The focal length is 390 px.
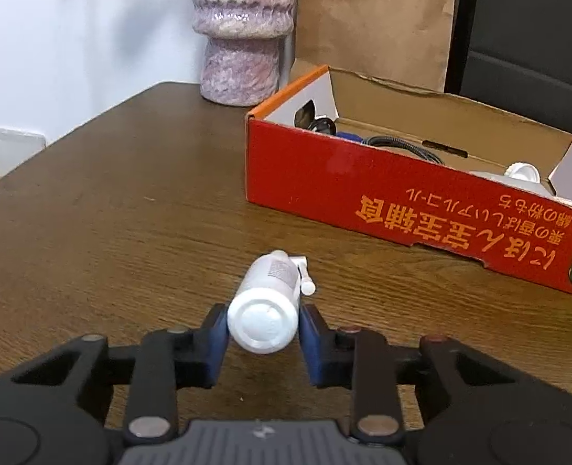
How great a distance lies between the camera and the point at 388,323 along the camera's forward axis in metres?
0.222

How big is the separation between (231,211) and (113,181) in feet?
0.380

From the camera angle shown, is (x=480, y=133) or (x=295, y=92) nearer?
(x=295, y=92)

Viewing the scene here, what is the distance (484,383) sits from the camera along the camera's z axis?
80mm

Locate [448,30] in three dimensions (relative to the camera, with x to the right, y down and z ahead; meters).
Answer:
(0.209, -0.252, 0.417)

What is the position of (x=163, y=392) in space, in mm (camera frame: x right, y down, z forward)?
(-24, 32, 70)

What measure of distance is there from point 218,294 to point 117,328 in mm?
63

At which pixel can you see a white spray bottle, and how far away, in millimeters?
[265,317], 134 millimeters

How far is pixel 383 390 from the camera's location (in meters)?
0.074

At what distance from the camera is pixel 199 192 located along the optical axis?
318 mm

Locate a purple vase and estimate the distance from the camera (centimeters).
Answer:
(244, 19), 41.7 centimeters

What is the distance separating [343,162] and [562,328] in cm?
20.1

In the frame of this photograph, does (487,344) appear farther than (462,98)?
No

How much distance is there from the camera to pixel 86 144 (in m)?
0.379

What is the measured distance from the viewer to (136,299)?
21.8cm

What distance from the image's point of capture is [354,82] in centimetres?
44.4

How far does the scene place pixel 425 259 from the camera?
0.272 metres

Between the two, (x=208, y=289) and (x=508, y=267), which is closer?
(x=208, y=289)

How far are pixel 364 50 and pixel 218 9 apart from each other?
19.0 cm

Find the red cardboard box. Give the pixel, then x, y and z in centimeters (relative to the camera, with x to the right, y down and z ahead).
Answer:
(399,202), at (7.8, -2.0, 26.2)
